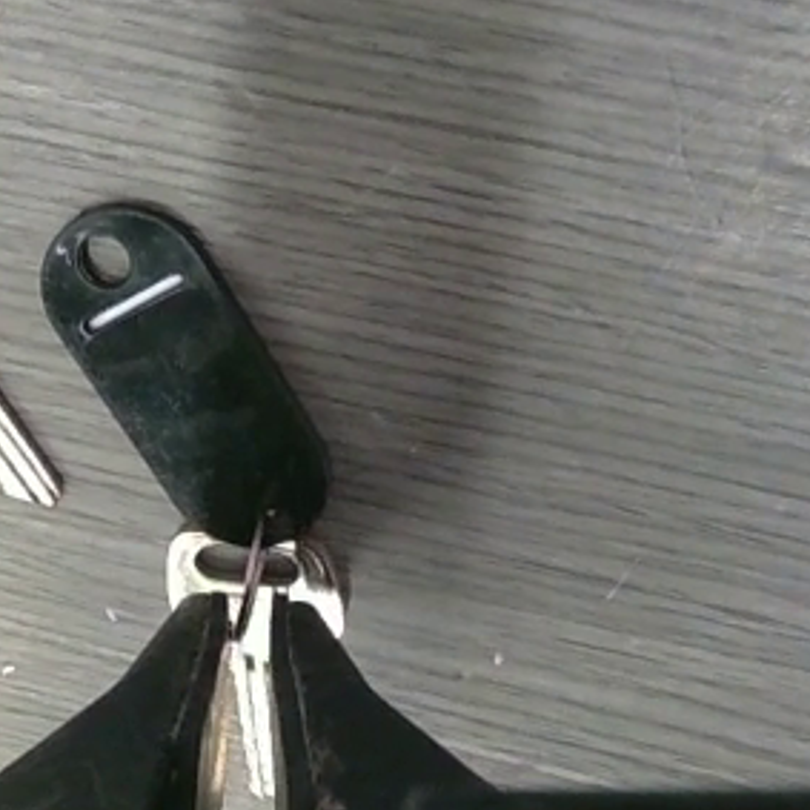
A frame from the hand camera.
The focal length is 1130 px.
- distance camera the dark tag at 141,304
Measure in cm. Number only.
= 13.4
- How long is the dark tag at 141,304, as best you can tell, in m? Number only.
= 0.048
